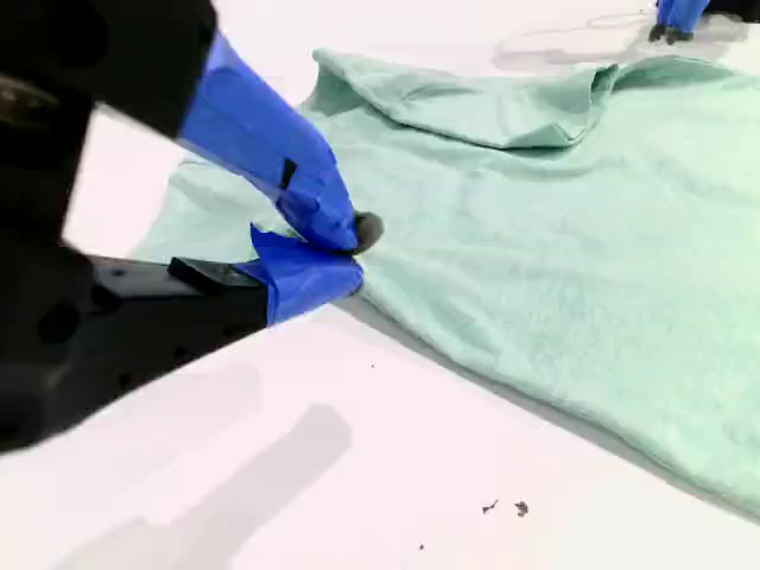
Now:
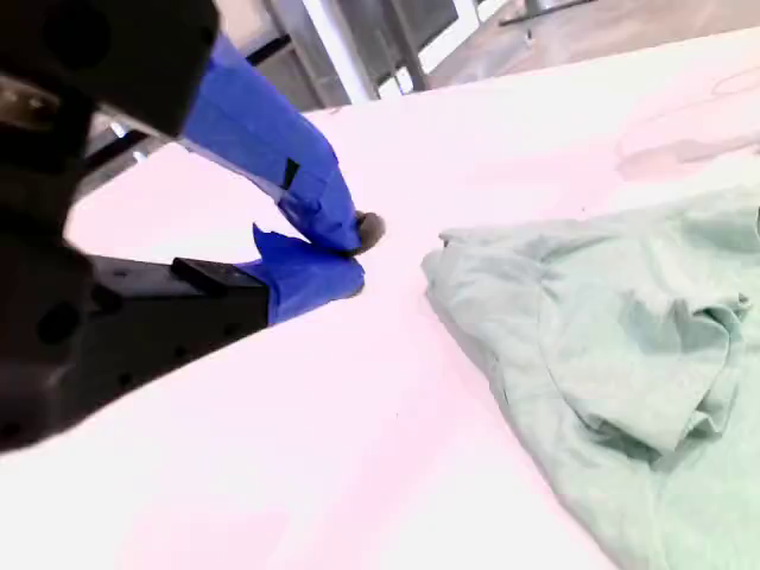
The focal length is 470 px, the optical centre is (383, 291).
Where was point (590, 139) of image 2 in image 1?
[479, 40]
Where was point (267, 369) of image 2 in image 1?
[91, 158]
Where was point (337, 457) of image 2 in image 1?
[146, 224]
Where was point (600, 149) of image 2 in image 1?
[485, 47]
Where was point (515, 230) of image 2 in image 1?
[390, 68]
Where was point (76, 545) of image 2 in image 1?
out of view
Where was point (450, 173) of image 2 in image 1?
[344, 46]
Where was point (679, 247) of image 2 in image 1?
[528, 106]
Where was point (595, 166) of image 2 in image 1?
[477, 57]
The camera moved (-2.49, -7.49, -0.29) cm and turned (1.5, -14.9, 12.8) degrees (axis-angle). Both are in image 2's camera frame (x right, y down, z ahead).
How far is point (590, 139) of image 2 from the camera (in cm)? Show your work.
Match in image 1: (479, 40)
Lens distortion: small
Corrected for the turn = (479, 40) rotated by (-1.5, 14.9, -12.8) degrees = (550, 8)
Parallax in y = 8 - 139 = -131 px
Pixels from centre = 8 - 291 = -283 px
Depth = (focal length × move down - pixels from centre × move ahead) / parallax = (470 × (-7.49) - (-283) × (-0.29)) / (-131) = (-3520.3 - 82.07) / (-131) = -3602.37 / (-131) = 27.5 cm
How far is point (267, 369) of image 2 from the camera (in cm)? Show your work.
Match in image 1: (91, 158)
Lens distortion: small
Corrected for the turn = (91, 158) rotated by (-1.5, 14.9, -12.8) degrees = (223, 233)
Parallax in y = 233 - 369 = -136 px
Pixels from centre = 233 - 291 = -58 px
Depth = (focal length × move down - pixels from centre × move ahead) / parallax = (470 × (-7.49) - (-58) × (-0.29)) / (-136) = (-3520.3 - 16.82) / (-136) = -3537.12 / (-136) = 26.0 cm
